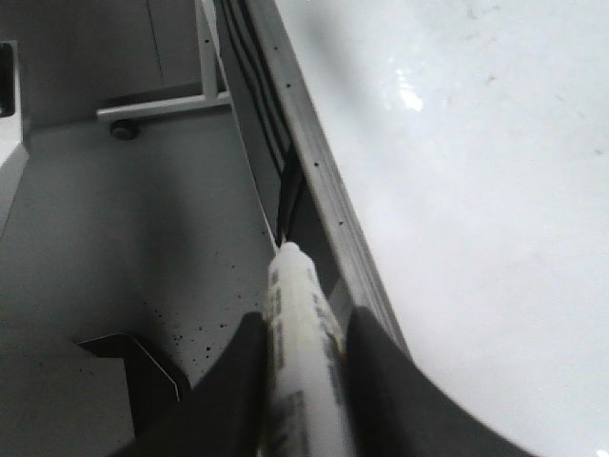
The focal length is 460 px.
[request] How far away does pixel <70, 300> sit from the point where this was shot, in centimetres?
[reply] Estimated at 102.6 cm.
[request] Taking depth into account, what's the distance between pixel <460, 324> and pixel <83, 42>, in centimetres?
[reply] Somewhere around 109.3 cm.
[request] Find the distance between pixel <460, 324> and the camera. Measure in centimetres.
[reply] Estimated at 20.4 cm.
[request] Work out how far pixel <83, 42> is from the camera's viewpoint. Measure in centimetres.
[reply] The depth is 103.6 cm.
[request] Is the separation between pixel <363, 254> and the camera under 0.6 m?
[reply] yes
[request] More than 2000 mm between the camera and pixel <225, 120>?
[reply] no
